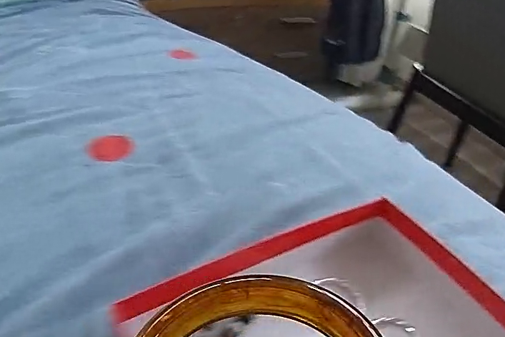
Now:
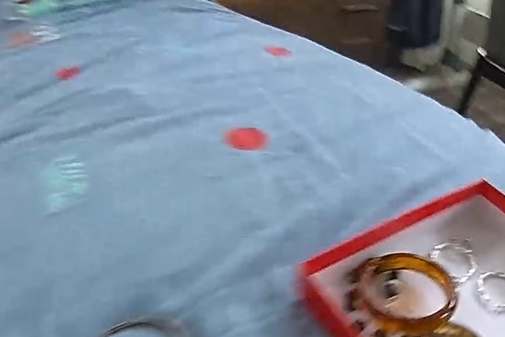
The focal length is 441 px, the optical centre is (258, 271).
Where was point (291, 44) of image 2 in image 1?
[199, 48]
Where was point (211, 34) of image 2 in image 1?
[118, 36]
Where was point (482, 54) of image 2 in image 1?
[418, 69]
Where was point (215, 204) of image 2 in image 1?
[53, 224]
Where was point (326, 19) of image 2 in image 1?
[261, 31]
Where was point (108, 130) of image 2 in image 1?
out of view
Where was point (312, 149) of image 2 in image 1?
[182, 161]
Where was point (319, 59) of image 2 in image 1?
[226, 63]
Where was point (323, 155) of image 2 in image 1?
[194, 168]
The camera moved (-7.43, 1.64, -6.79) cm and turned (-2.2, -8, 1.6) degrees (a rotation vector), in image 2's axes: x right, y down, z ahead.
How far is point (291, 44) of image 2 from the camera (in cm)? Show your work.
In image 1: (199, 48)
Lens distortion: too large to triangulate
Estimated depth ~ 73.0 cm
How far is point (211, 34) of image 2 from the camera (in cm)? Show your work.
In image 1: (118, 36)
Lens distortion: too large to triangulate
Estimated depth ~ 75.4 cm
